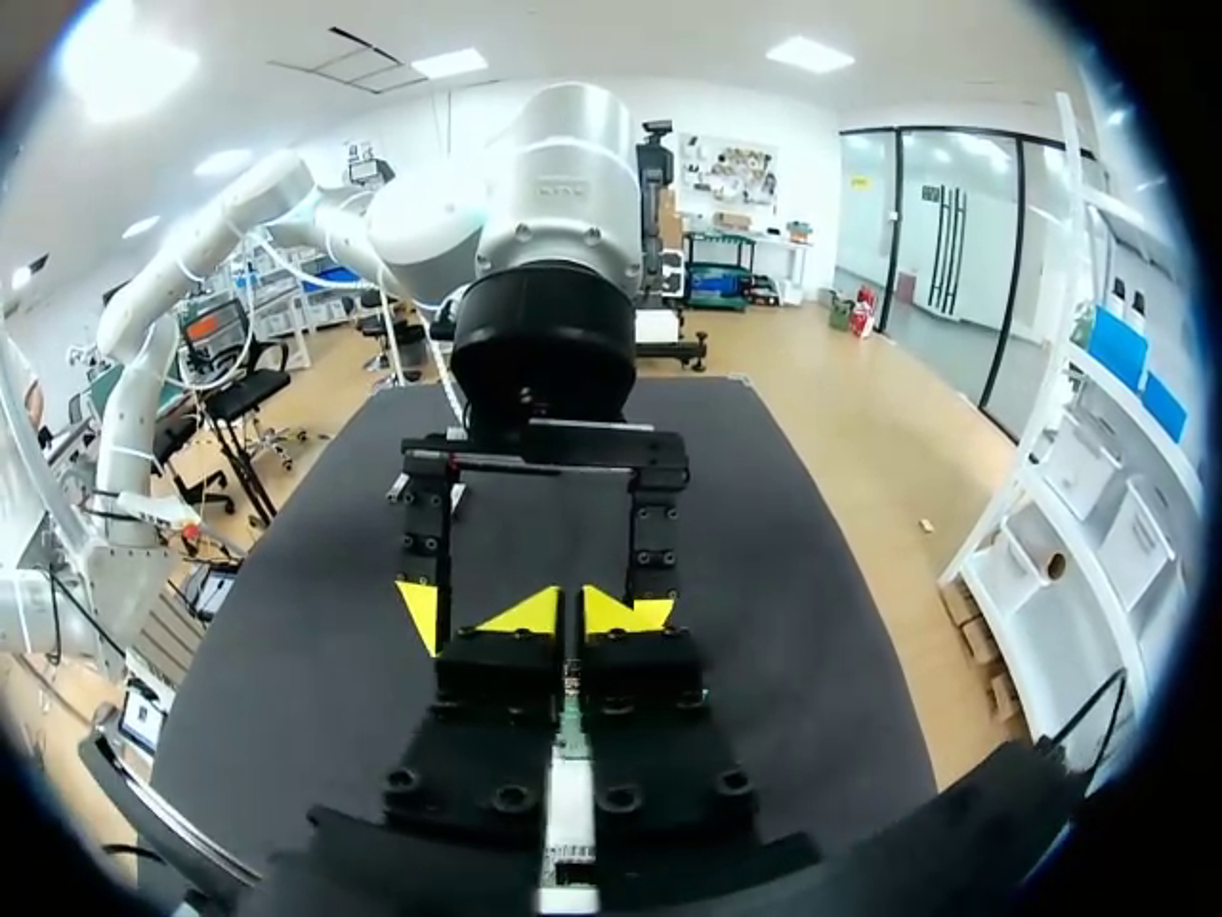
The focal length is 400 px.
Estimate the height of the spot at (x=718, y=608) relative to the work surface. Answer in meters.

about 0.000 m

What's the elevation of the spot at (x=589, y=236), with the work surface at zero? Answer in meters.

about 0.279 m

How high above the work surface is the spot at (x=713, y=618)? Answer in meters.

about 0.000 m

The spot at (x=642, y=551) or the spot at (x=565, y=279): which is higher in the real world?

the spot at (x=565, y=279)

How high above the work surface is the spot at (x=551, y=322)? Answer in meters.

about 0.260 m

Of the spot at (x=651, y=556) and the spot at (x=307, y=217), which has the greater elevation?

the spot at (x=307, y=217)

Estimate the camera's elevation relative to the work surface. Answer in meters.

about 0.298 m

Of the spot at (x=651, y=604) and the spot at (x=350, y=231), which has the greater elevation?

the spot at (x=350, y=231)

